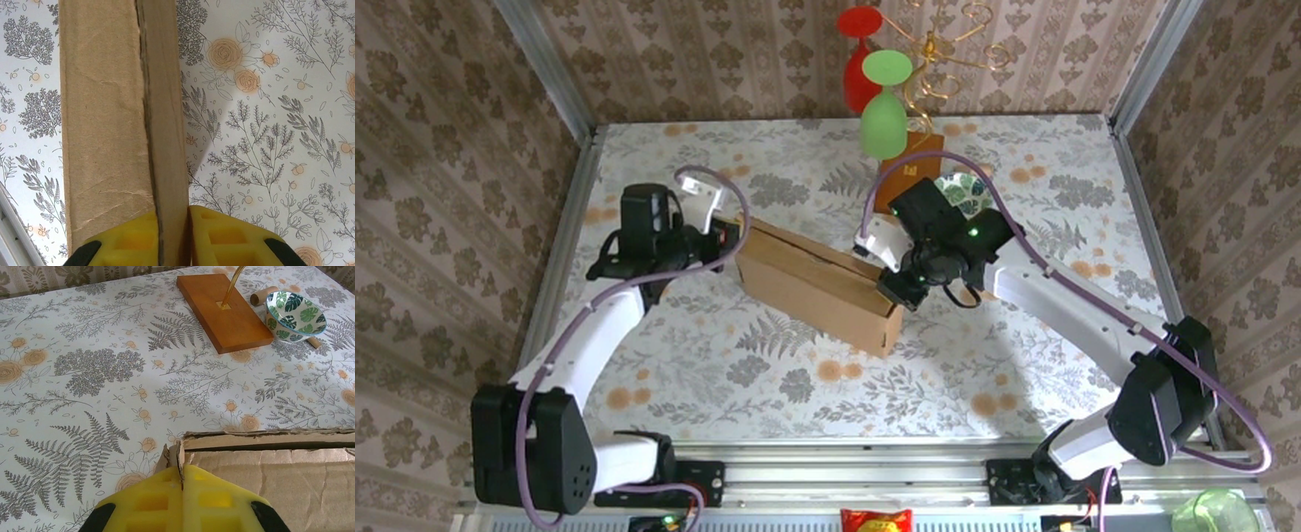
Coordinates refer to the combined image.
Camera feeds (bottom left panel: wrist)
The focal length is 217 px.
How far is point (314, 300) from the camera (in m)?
0.545
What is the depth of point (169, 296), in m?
0.445
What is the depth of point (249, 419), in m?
0.326
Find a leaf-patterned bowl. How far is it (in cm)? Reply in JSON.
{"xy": [295, 316], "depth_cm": 44.9}
